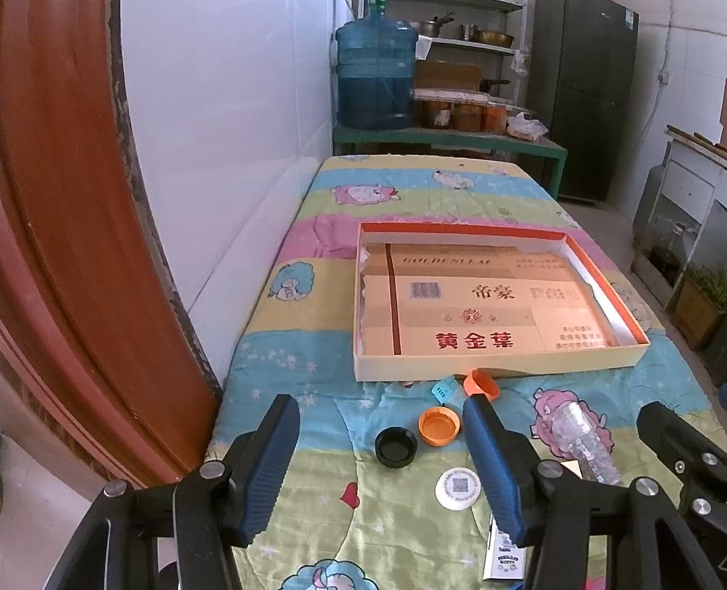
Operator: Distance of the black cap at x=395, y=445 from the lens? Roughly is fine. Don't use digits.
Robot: Twenty-three centimetres.
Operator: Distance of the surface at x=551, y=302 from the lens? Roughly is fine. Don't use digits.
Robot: Thirty-six centimetres.
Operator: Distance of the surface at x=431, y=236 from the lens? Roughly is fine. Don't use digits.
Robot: Forty-five centimetres.
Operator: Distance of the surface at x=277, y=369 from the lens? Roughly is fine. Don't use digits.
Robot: Thirty centimetres.
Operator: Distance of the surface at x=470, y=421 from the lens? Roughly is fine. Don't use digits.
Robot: Ten centimetres.
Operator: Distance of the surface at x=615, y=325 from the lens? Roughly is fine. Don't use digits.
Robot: Thirty-two centimetres.
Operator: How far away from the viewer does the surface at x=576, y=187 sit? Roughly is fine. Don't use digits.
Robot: One hundred ninety-six centimetres.
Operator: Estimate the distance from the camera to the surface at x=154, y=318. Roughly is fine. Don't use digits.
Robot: Twenty centimetres.
